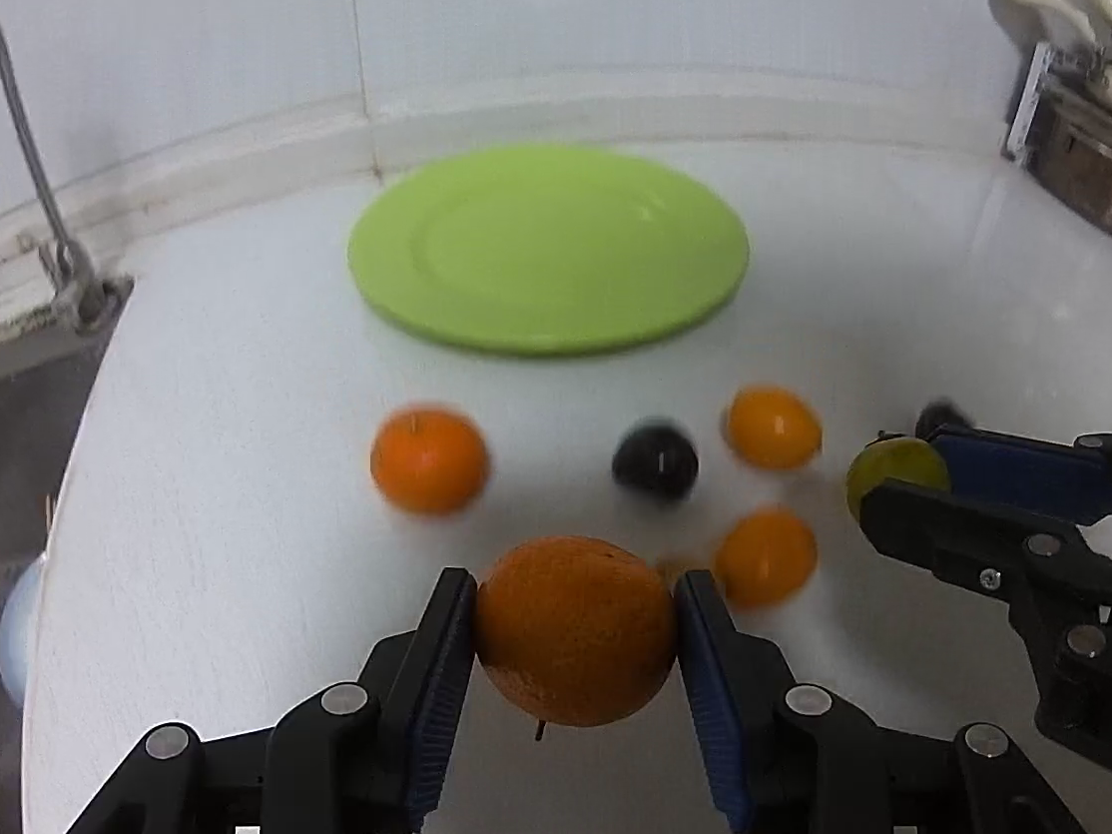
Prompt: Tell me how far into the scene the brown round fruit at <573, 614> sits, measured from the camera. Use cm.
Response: The brown round fruit at <573, 614> sits about 9.9 cm away.

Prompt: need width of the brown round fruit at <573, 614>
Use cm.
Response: About 3.6 cm.

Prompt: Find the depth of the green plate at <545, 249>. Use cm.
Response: About 32.9 cm from the camera.

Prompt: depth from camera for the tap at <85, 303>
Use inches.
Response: Estimated at 12.1 in.

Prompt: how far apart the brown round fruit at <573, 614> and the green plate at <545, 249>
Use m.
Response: They're about 0.264 m apart.

